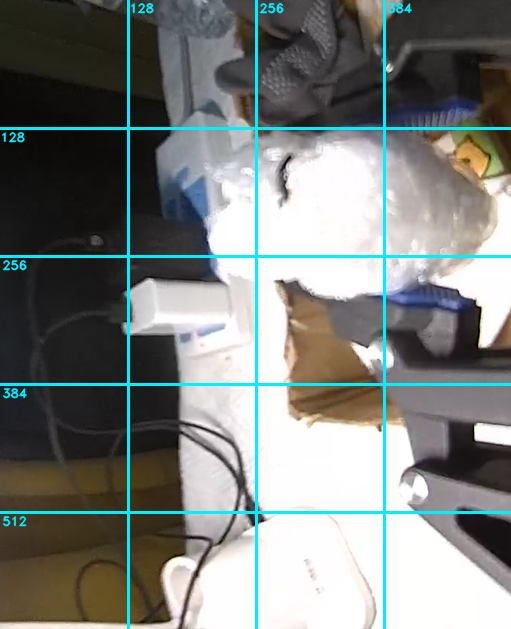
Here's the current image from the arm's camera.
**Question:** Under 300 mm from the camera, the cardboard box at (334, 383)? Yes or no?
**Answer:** Yes

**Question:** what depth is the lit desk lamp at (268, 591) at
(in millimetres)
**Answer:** The lit desk lamp at (268, 591) sits about 249 mm away.

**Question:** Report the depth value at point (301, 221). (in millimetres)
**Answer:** I'd estimate 87 mm.

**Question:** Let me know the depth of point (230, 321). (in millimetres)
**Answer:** Somewhere near 308 mm.

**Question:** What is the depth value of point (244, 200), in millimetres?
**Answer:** That's 101 mm.

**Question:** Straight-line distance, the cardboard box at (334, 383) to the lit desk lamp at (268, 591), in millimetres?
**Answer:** Best guess: 148 mm.

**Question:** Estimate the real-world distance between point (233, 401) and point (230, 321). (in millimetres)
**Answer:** They're about 66 mm apart.

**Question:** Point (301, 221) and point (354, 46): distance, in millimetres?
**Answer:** About 192 mm apart.

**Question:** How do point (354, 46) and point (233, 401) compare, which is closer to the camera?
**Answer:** point (354, 46)

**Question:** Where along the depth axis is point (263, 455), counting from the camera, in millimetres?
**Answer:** It's 309 mm away.

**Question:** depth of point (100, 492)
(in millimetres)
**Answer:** That's 433 mm.

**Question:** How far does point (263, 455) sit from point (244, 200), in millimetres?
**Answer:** It's about 243 mm.

